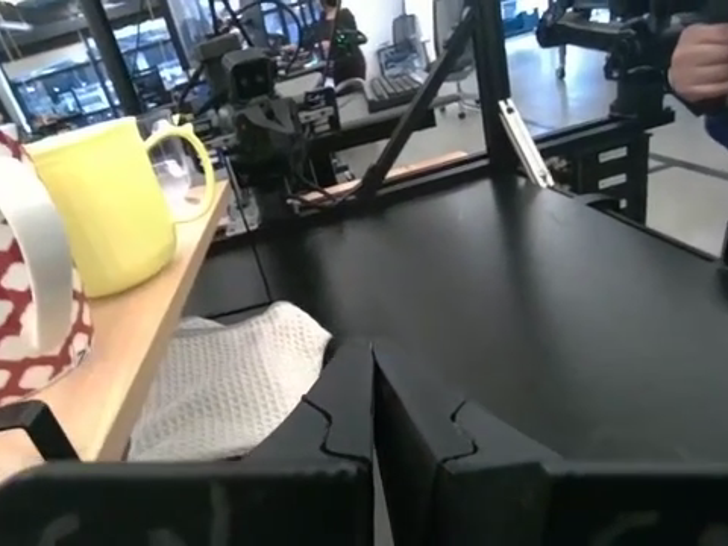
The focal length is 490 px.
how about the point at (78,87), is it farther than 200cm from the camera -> Yes
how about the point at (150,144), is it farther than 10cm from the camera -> Yes
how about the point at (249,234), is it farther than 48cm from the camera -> Yes
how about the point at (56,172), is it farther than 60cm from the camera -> No
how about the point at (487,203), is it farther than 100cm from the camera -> No
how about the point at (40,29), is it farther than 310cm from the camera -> Yes
